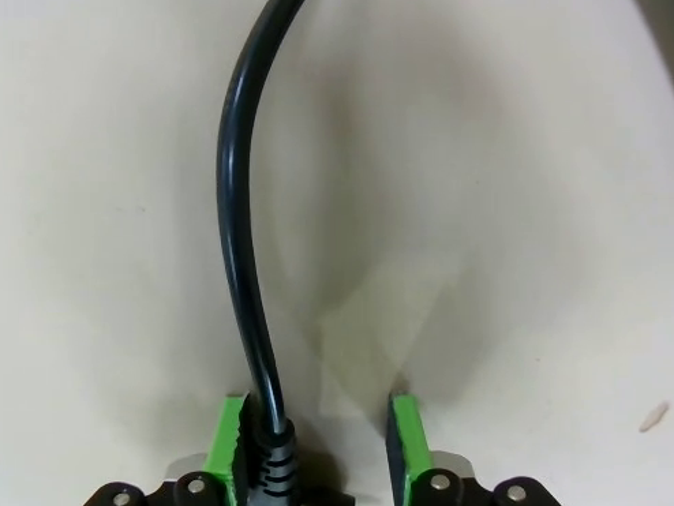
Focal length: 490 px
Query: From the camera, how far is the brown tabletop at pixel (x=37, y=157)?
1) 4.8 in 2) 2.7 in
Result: 1)
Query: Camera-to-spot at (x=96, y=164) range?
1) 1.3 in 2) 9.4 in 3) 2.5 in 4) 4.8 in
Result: 4)
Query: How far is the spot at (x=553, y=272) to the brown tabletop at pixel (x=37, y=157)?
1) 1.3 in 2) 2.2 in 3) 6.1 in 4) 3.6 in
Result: 3)
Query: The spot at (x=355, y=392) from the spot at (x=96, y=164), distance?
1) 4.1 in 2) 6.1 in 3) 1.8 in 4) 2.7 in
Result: 1)
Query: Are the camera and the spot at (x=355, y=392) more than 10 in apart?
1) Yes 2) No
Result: 2)
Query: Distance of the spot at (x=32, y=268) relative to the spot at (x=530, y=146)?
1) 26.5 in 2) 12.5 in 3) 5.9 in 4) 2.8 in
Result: 3)
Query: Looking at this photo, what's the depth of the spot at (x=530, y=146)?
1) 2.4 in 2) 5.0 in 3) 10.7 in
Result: 2)
